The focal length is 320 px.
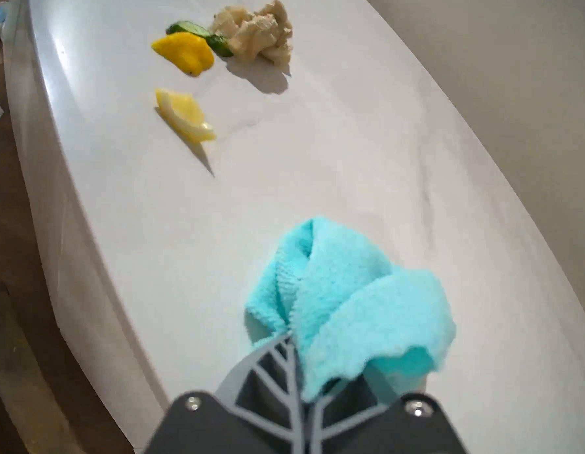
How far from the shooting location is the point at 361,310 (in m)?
0.084

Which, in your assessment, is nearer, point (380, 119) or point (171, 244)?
point (171, 244)

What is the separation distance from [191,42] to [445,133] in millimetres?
459

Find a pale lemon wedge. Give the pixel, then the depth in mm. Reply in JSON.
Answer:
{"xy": [184, 116], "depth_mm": 153}

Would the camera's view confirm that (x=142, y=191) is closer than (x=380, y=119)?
Yes

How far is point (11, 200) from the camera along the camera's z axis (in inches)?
30.75

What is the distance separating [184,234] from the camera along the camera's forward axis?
130 millimetres

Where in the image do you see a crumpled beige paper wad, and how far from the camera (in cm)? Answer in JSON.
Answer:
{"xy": [255, 32], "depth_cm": 21.6}

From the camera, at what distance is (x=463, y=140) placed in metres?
0.593

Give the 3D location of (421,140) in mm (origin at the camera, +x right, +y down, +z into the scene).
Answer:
(166, -115, 406)

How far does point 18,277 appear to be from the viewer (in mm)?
695

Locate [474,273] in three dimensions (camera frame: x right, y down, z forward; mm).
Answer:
(178, 44, 293)

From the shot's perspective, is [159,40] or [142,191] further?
[159,40]

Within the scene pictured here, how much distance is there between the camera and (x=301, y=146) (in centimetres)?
21.9

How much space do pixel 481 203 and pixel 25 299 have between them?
95.8 cm

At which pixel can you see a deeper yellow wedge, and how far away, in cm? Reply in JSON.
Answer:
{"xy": [184, 52], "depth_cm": 18.5}

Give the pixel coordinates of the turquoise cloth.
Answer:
[343, 297]

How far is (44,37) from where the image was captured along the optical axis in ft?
0.447

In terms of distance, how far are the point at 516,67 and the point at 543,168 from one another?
0.281 meters

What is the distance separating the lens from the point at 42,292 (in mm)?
711
